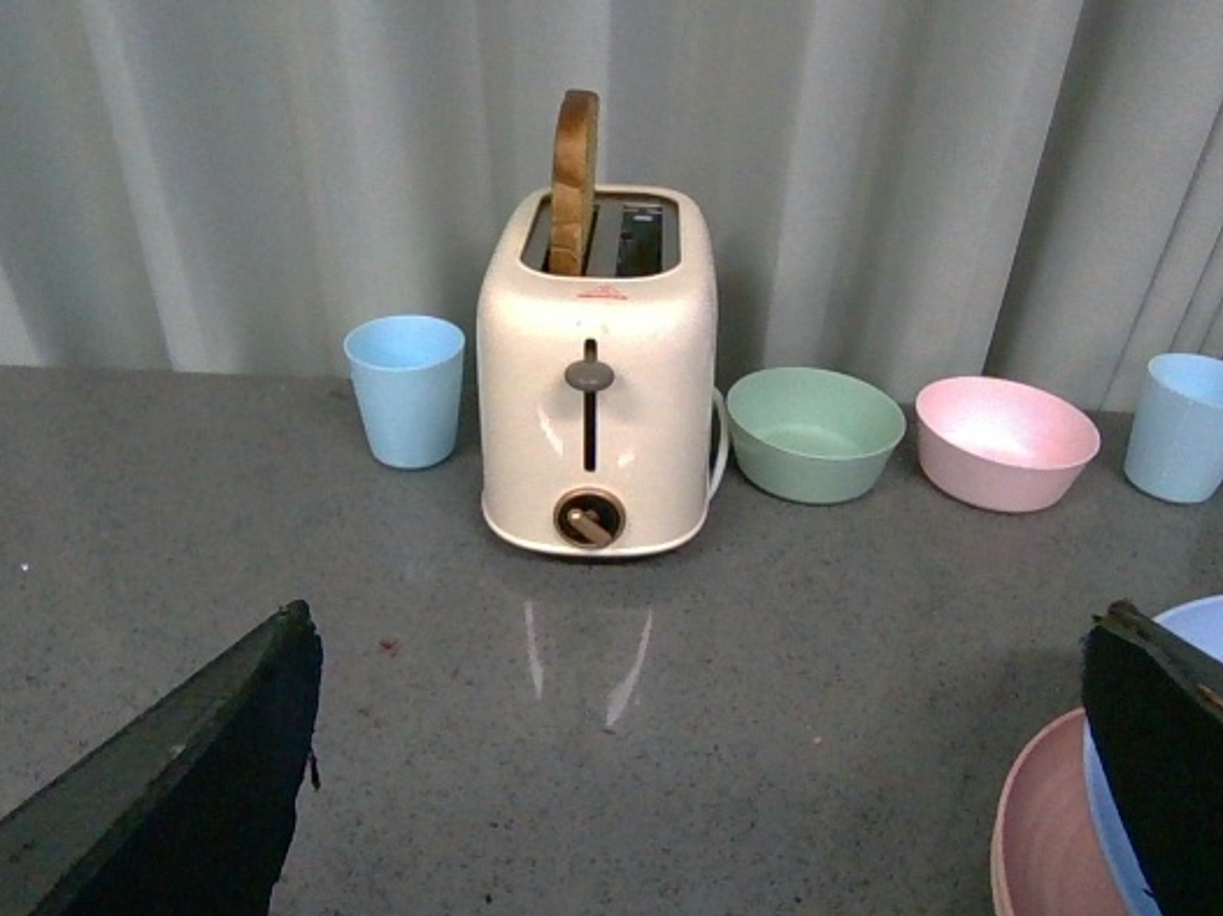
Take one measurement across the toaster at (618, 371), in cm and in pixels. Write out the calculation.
Actual size ≈ 12.4 cm
Endpoints: (477, 376), (712, 368)
Apparent size = √((712 - 477)² + (376 - 368)²) = 235 px
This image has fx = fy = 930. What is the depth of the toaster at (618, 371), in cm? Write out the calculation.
Depth = focal length × actual size / apparent size = 930 × 12.4 / 235 = 49.1 cm
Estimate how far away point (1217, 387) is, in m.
0.63
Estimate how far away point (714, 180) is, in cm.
66.8
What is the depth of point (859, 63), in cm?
59.5
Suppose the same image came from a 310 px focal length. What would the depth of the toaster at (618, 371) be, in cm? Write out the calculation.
Depth = focal length × actual size / apparent size = 310 × 12.4 / 235 = 16.4 cm
